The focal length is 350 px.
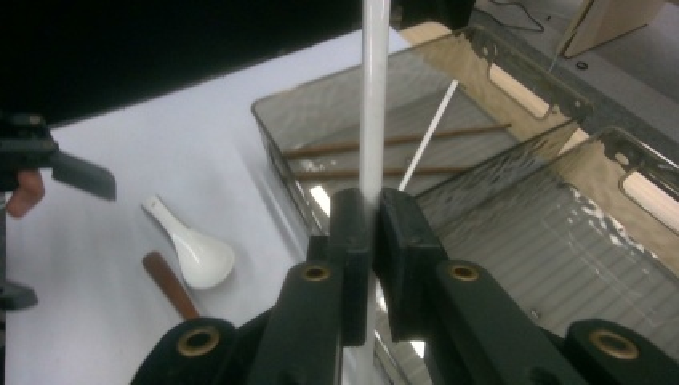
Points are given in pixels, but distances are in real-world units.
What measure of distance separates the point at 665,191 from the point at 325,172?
0.285 metres

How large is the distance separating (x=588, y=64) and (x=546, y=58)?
179mm

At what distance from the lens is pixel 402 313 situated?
0.079 meters

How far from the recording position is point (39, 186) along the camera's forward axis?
0.222 metres

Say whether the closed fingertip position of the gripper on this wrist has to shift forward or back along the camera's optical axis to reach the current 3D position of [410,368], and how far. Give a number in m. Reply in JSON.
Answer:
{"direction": "forward", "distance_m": 0.140}

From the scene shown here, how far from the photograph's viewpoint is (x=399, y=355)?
0.839 ft

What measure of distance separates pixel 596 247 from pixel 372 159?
0.307 m

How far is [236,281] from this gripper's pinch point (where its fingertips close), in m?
0.216

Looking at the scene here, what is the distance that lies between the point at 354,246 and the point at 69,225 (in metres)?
0.360

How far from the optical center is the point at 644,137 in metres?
1.313

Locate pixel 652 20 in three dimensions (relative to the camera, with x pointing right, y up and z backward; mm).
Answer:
(1581, 875, -1743)

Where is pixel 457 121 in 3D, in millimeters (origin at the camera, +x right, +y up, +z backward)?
(135, 83, -394)

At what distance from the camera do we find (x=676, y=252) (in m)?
0.286

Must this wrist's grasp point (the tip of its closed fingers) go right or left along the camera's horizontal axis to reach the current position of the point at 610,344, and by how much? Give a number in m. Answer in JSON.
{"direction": "right", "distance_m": 0.035}

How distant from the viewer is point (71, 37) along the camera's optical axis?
2.919 ft

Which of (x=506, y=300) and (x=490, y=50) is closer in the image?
(x=506, y=300)

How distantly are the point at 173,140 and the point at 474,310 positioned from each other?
1.294 feet

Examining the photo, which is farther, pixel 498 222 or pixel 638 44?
pixel 638 44

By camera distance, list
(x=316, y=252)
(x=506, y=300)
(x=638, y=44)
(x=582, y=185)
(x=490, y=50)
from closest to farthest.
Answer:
1. (x=506, y=300)
2. (x=316, y=252)
3. (x=582, y=185)
4. (x=490, y=50)
5. (x=638, y=44)

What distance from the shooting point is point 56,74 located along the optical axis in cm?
95.8

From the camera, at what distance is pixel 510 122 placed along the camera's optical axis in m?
0.384

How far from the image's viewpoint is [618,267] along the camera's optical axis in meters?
0.294

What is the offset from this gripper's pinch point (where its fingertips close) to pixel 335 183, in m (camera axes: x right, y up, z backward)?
(-0.012, 0.019, -0.236)

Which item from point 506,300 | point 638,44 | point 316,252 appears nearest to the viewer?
point 506,300

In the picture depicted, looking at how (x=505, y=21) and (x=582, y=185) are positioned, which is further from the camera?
(x=505, y=21)

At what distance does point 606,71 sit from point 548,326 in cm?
175.8

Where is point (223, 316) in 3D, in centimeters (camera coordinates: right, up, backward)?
(-9.2, -9.9, -27.9)
